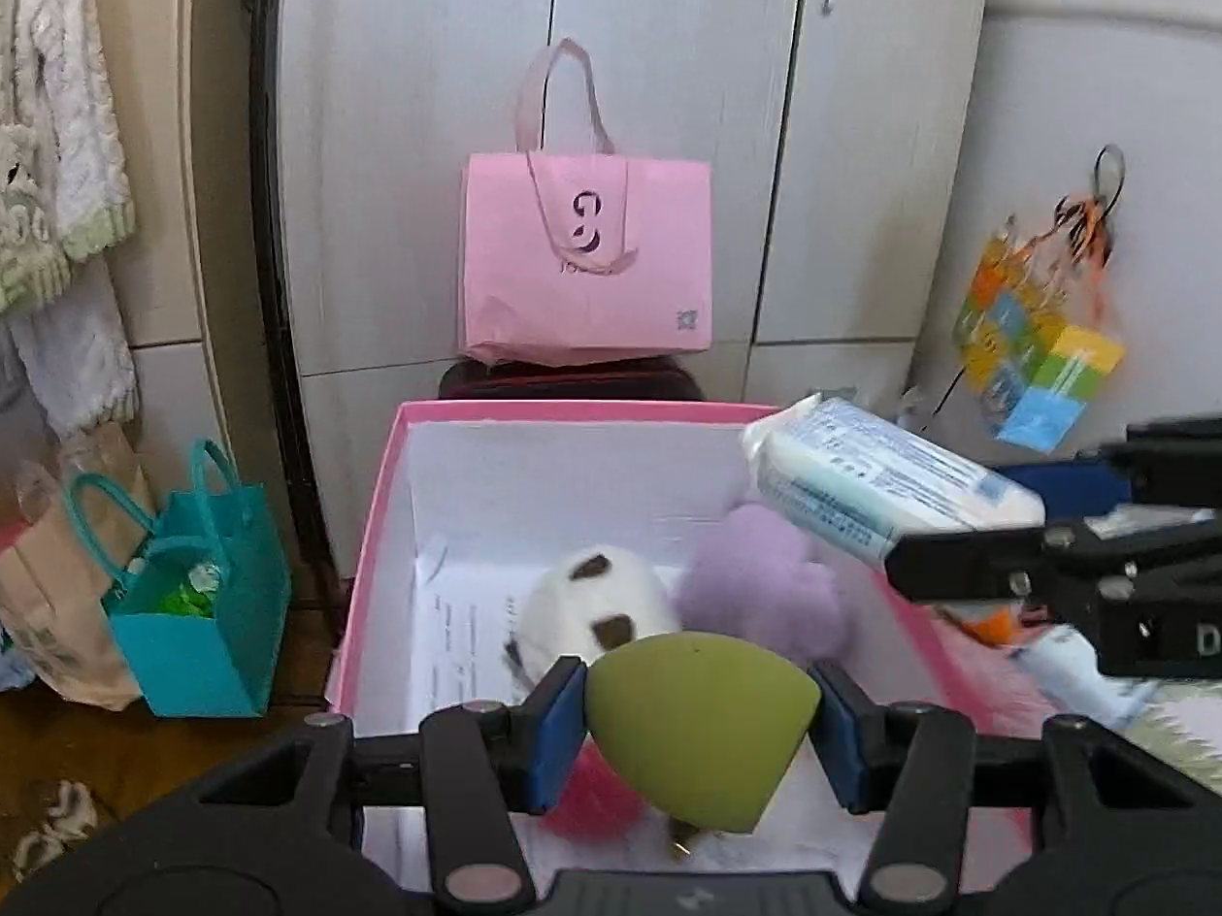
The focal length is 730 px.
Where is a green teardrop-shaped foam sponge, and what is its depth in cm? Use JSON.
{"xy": [701, 722], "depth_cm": 12.2}
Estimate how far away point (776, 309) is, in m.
1.13
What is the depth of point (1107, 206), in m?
0.81
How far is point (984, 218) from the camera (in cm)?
107.4
